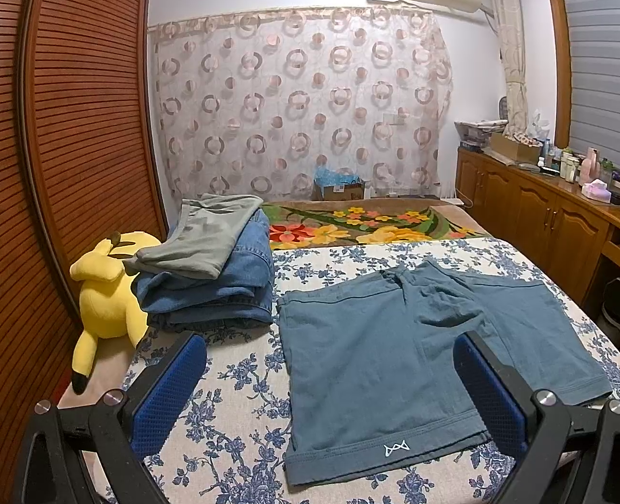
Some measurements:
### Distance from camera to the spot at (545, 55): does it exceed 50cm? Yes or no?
Yes

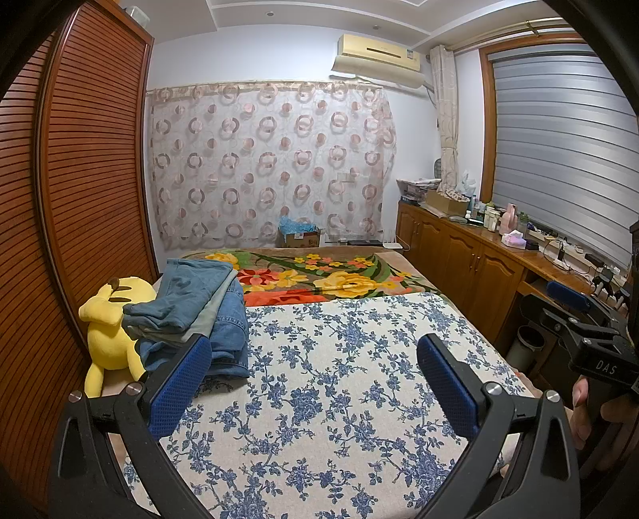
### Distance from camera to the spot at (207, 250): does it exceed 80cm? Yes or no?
Yes

